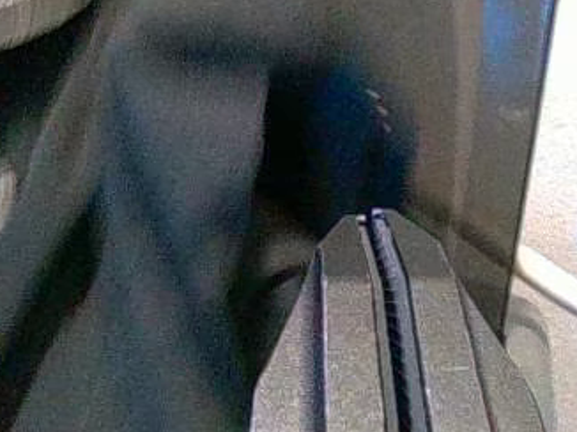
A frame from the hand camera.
I'm wondering how far point (x=489, y=270) is from point (x=501, y=181). Report lengths in metres. Number only. 0.051
How far away does point (x=489, y=270) sit from the point where this was shot in metres? Number only. 0.404
Would point (x=570, y=216) be farther from the viewpoint than point (x=501, y=181)? Return a boolean. True
How much distance separates the camera from point (x=515, y=94) in metres? Number only. 0.378
What's the distance to point (x=400, y=43) from the camera position in metres? Number only. 0.389
Roughly how far is point (x=570, y=216) from point (x=400, y=43) in the actual scene in metres? Number only. 0.260
whats closer to the camera point (x=496, y=197) or point (x=328, y=402) point (x=328, y=402)
I'd like to know the distance between point (x=515, y=94) and point (x=328, y=402). Report lengths in metres. Number only. 0.338
